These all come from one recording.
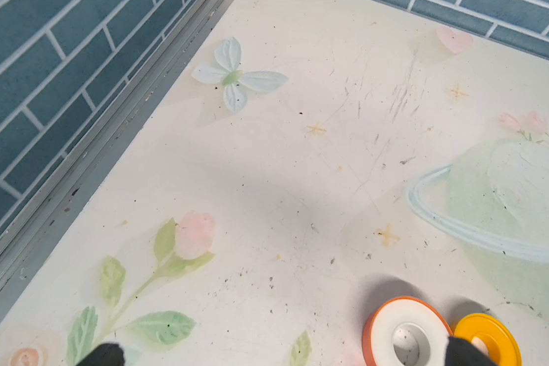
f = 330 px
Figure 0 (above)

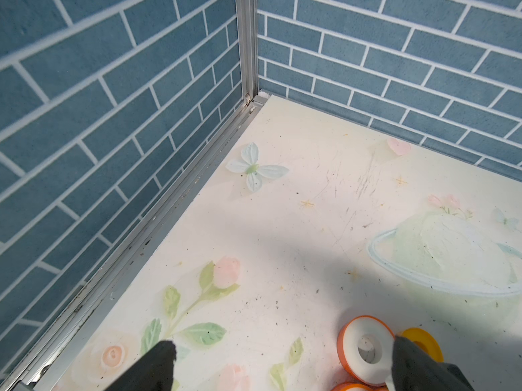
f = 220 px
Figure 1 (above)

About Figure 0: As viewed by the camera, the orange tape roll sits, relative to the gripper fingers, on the right.
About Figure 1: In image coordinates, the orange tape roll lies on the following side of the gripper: right.
